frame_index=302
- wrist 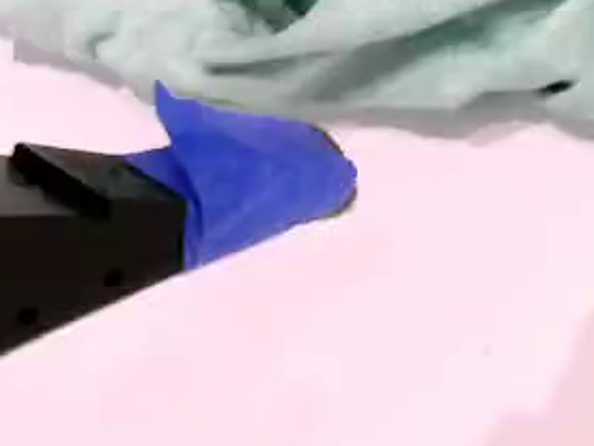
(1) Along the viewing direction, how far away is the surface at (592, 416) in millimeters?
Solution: The surface at (592, 416) has a depth from the camera of 176 mm.
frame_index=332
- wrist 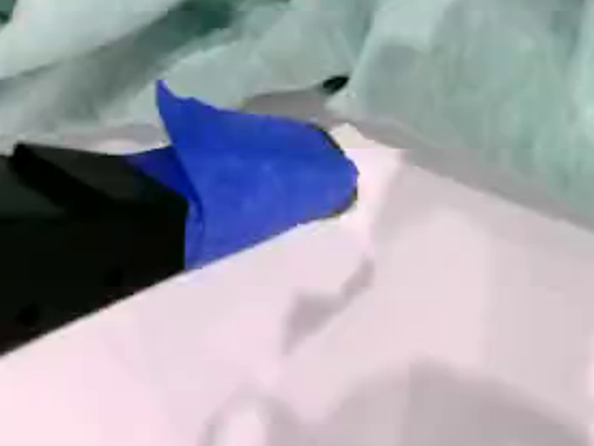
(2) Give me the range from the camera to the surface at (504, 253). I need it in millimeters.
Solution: The surface at (504, 253) lies at roughly 135 mm from the camera.
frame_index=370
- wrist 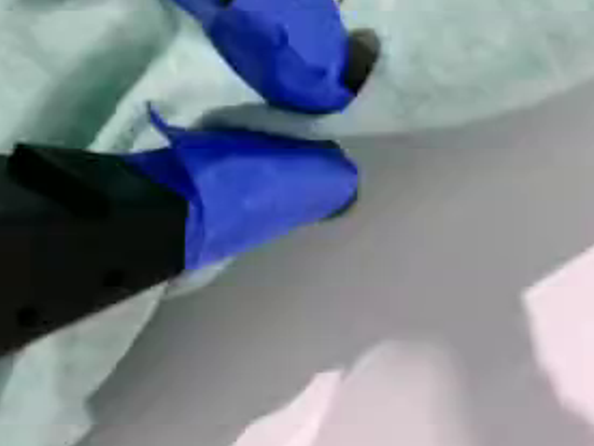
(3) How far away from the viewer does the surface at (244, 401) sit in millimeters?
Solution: The distance from the camera to the surface at (244, 401) is 153 mm.
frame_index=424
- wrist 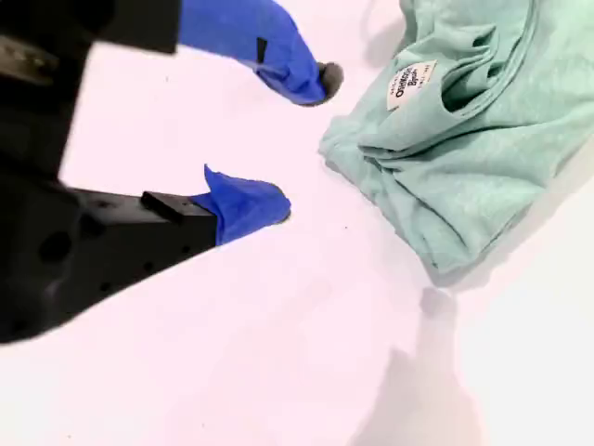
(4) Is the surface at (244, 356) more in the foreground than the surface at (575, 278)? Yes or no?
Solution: No.
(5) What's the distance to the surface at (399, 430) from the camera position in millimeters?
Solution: The surface at (399, 430) sits 165 mm from the camera.
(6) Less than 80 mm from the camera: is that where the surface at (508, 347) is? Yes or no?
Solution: No.
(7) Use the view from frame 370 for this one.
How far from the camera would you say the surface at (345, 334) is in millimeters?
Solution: The surface at (345, 334) sits 148 mm from the camera.
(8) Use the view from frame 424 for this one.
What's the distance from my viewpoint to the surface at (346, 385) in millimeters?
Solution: The camera is separated from the surface at (346, 385) by 189 mm.
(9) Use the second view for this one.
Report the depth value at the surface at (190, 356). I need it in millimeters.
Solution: The range from the camera to the surface at (190, 356) is 174 mm.
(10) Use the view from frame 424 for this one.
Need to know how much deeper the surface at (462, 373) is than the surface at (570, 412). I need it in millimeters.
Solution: The extra depth of the surface at (462, 373) over the surface at (570, 412) is 26 mm.
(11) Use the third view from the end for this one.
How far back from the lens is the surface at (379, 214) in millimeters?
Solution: Looking through the camera, the surface at (379, 214) is about 151 mm away.
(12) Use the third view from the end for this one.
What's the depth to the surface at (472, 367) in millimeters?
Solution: The image puts the surface at (472, 367) at a depth of 137 mm.
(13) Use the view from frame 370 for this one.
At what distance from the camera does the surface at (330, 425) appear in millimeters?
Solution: The surface at (330, 425) sits 142 mm from the camera.
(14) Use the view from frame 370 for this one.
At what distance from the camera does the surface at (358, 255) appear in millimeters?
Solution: The distance from the camera to the surface at (358, 255) is 154 mm.
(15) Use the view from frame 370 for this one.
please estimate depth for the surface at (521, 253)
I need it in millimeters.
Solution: The surface at (521, 253) lies at roughly 137 mm from the camera.
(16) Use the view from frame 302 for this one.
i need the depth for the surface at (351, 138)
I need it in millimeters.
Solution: The distance from the camera to the surface at (351, 138) comes out to 233 mm.
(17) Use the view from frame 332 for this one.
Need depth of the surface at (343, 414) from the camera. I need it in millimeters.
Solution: Measured from the camera, the surface at (343, 414) is 151 mm away.
